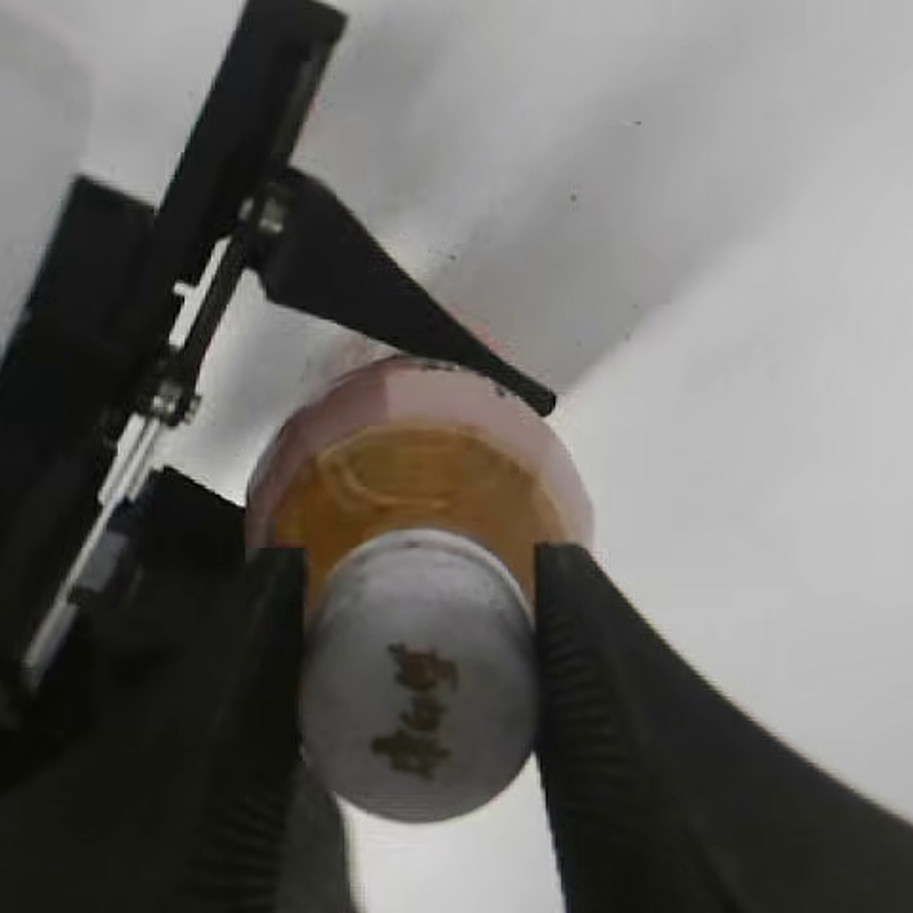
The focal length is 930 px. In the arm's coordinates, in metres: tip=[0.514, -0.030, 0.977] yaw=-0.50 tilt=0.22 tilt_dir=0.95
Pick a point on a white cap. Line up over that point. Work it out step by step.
White cap: at (419, 678)
Where the gripper would land: (423, 617)
Gap right in the picture ≈ -0.001 m
Gap up in the picture ≈ 0.000 m
Picture right, in the arm's axes = (cos(yaw), sin(yaw)) = (cos(-0.50), sin(-0.50)) = (0.878, -0.479)
Picture up, in the arm's axes = (-sin(yaw), cos(yaw)) = (0.479, 0.878)
Move = gap right × picture right + gap up × picture up = -0.001 × (0.878, -0.479) + 0.000 × (0.479, 0.878) = (-0.001, 0.000) m
Target = tip + move = (0.514, -0.030) + (-0.001, 0.000) = (0.513, -0.030) m
Length of the move = √((-0.001)² + 0.000²) = 0.001 m
Already lined up (within 0.02 m)? 0.001 < 0.02, so yes
